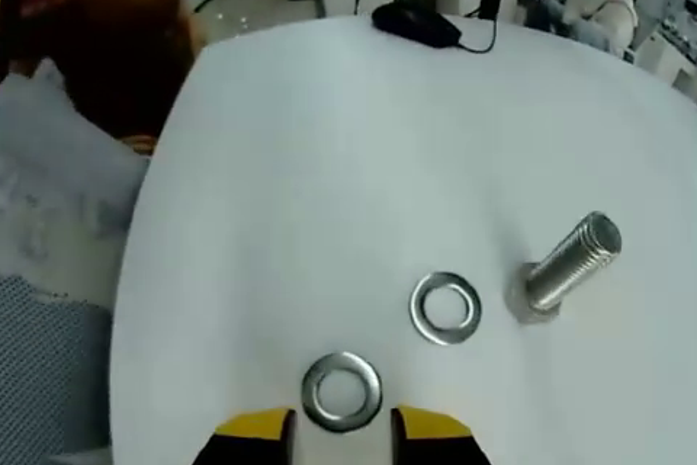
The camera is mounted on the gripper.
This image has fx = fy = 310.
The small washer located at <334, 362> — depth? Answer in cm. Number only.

13.5

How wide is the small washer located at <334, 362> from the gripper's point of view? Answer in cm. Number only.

3.5

